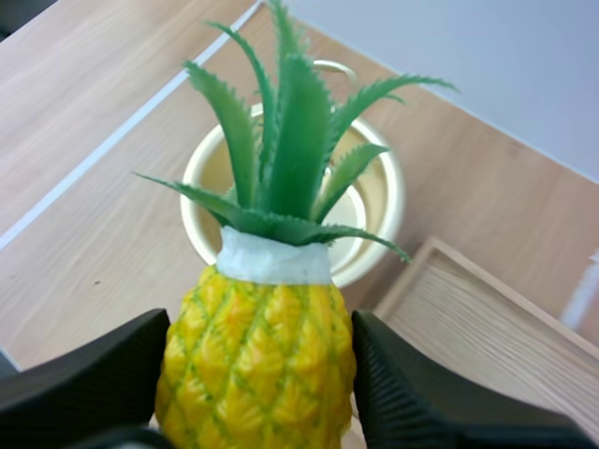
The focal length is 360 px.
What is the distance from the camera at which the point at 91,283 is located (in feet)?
1.074

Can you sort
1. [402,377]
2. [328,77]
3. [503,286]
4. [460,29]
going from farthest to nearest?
[328,77] > [460,29] > [503,286] > [402,377]

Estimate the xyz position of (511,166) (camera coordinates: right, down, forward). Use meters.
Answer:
(0.203, -0.059, 0.347)

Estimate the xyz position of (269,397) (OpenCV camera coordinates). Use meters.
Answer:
(-0.008, 0.040, 0.086)

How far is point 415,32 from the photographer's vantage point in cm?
33.8

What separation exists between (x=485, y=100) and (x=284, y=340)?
350 millimetres

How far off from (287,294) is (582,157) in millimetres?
356

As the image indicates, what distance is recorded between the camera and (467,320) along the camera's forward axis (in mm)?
291

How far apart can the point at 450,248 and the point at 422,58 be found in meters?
0.195

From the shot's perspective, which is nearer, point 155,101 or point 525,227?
point 525,227

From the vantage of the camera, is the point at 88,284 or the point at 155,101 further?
the point at 155,101

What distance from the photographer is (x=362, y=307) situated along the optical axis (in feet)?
1.012

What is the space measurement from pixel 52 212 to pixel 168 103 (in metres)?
0.162

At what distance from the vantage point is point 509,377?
27.5cm

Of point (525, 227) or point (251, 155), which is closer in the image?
point (251, 155)

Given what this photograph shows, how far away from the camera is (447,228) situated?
0.329 meters

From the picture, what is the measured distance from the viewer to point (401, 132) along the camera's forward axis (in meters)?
0.368

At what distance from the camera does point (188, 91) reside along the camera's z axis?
40.0 centimetres

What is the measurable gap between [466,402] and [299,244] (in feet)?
0.182

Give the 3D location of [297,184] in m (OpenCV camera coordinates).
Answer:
(-0.001, -0.012, 0.097)

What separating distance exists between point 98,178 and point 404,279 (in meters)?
0.313

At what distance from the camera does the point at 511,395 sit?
27.1 centimetres

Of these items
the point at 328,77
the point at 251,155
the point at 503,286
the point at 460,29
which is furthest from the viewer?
the point at 328,77
